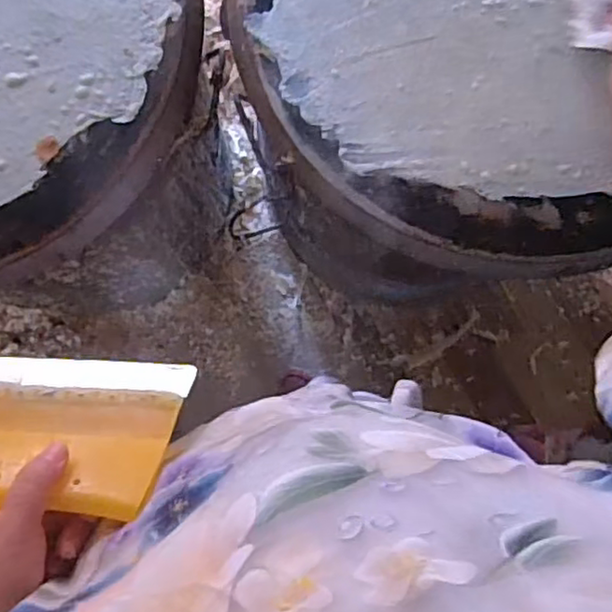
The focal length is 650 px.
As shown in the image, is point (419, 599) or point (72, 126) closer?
point (419, 599)

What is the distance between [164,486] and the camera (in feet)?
1.278

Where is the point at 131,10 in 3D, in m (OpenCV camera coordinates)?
(-0.179, -0.301, 0.632)

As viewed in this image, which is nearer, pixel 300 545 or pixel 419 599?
pixel 419 599

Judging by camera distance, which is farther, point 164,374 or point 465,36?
point 465,36

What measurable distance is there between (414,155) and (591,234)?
0.190 m

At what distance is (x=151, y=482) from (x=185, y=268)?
943 millimetres

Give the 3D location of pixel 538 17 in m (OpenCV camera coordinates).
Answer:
(0.226, -0.284, 0.632)

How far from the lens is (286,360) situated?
4.433 ft

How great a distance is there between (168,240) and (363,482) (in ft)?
2.484

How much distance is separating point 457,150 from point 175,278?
80.4 centimetres

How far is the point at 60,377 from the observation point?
0.447 meters

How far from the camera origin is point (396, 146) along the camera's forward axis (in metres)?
0.635

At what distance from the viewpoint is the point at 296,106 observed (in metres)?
0.640

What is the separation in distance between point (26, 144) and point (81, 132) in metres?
0.055

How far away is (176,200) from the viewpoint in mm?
876

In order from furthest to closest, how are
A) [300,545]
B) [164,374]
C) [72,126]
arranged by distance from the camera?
[72,126] → [164,374] → [300,545]

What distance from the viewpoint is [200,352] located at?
1346 millimetres

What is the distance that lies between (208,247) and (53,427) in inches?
35.55

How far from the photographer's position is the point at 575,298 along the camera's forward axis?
132.5cm

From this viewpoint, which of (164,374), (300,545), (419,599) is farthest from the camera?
(164,374)

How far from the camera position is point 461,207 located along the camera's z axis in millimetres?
638

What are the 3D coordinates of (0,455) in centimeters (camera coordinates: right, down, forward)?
(-19.3, 9.3, 40.1)
